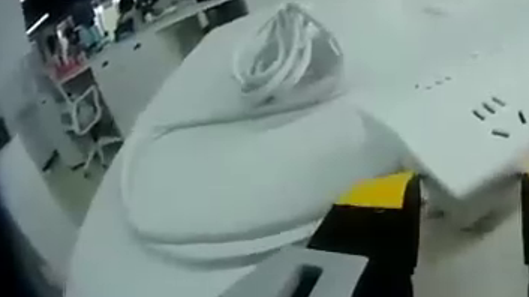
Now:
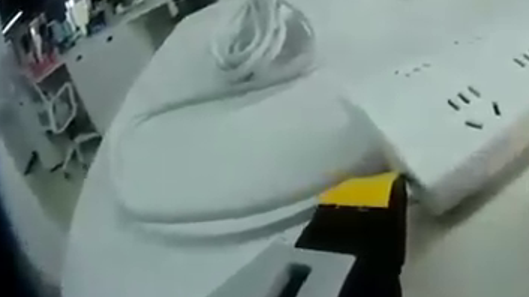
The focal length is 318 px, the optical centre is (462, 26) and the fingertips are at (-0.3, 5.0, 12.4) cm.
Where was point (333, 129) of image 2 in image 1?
[354, 147]
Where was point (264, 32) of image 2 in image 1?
[288, 51]
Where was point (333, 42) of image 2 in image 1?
[361, 63]
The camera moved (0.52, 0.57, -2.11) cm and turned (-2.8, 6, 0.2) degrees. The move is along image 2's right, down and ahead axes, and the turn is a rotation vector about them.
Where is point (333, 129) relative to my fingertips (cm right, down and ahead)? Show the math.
In image 1: (354, 147)
Lens distortion: too large to triangulate
Estimated depth ≈ 16.9 cm
Right of the camera ≈ -7.6 cm
Down from the camera ≈ 6.0 cm
Offset = (right, down, depth) - fingertips = (-7.6, 6.0, 16.9) - (-0.3, 5.0, 12.4) = (-7.3, 1.0, 4.5) cm
Is that point where the fingertips would close? no
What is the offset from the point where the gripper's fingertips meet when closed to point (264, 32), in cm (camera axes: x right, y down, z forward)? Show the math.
In image 1: (288, 51)
Lens distortion: too large to triangulate
Estimated depth ≈ 24.8 cm
Right of the camera ≈ -17.9 cm
Down from the camera ≈ 0.5 cm
Offset = (right, down, depth) - fingertips = (-17.9, 0.5, 24.8) - (-0.3, 5.0, 12.4) = (-17.6, -4.5, 12.4) cm
Is that point where the fingertips would close? no
